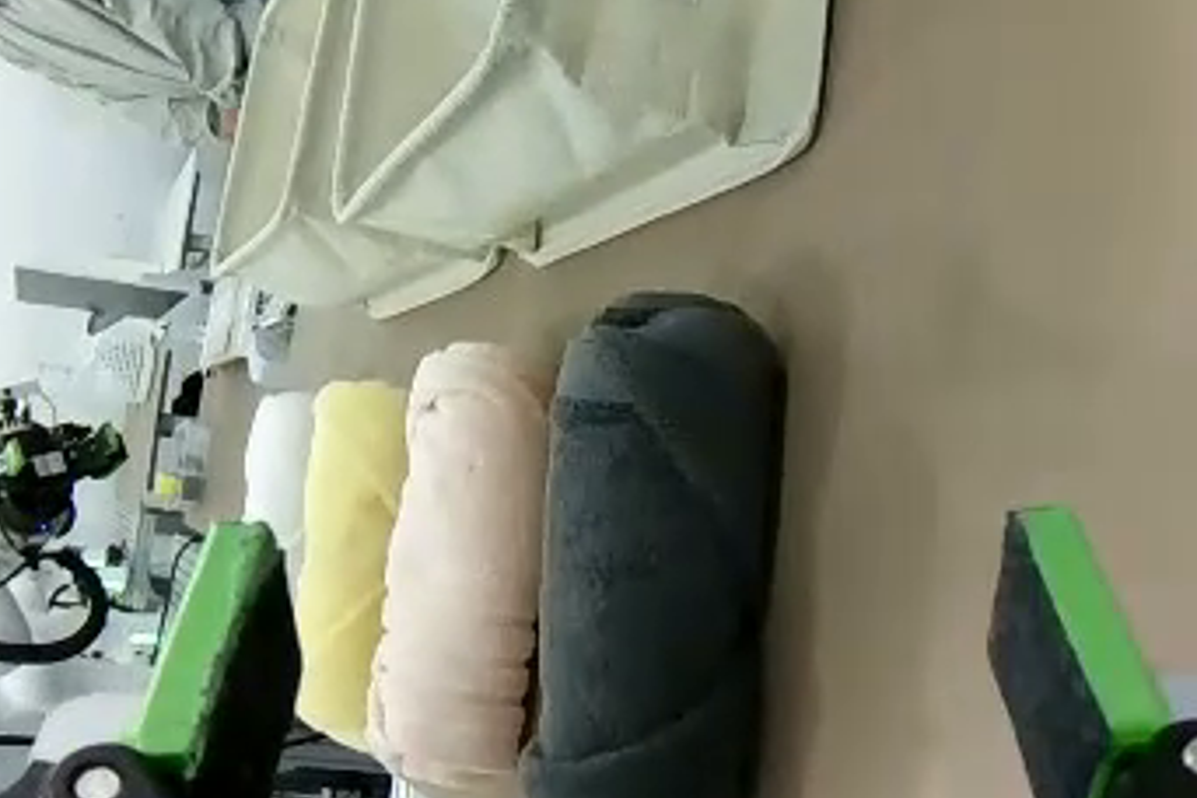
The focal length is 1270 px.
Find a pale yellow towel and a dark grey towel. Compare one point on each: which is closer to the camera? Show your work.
Pale yellow towel: pixel (358, 463), depth ≈ 73.8 cm
Dark grey towel: pixel (670, 393), depth ≈ 41.9 cm
Compare the depths: 41.9 < 73.8
Answer: dark grey towel
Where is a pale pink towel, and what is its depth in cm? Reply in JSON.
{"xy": [449, 673], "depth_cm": 55.8}
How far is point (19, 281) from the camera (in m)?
2.599
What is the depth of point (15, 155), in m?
4.260
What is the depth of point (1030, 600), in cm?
12.2
